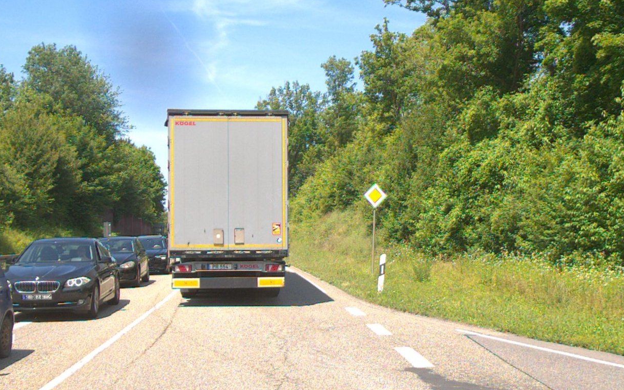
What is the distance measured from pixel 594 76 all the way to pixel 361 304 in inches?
442

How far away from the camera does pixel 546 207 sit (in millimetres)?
23263

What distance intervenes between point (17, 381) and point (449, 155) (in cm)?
2235

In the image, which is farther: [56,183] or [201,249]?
[56,183]

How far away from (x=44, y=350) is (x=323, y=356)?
12.8ft

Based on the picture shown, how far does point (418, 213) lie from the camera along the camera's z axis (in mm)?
34079

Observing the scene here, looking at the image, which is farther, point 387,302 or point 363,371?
point 387,302

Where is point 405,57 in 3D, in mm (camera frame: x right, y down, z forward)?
(6613, -9224, 58616)

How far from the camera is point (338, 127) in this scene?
76.4m

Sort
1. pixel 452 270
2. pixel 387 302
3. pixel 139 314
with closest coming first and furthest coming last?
pixel 139 314 < pixel 387 302 < pixel 452 270

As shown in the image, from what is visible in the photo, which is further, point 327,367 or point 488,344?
point 488,344

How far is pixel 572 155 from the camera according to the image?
80.4ft

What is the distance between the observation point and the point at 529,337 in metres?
12.8

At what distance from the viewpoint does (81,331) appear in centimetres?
1339

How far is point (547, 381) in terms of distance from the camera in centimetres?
907

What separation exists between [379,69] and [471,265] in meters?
33.4

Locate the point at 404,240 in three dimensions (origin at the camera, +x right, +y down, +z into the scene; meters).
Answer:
(4.14, 1.95, 36.73)

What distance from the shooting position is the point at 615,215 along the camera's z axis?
21280mm

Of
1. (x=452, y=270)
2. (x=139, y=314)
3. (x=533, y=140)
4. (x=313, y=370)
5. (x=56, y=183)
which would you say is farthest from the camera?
(x=56, y=183)

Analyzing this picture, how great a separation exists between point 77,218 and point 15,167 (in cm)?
2162

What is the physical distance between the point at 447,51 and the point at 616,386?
1007 inches

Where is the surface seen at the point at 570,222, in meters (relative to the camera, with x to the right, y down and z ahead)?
(7.09, 0.72, 22.71)

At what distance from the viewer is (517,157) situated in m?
27.7
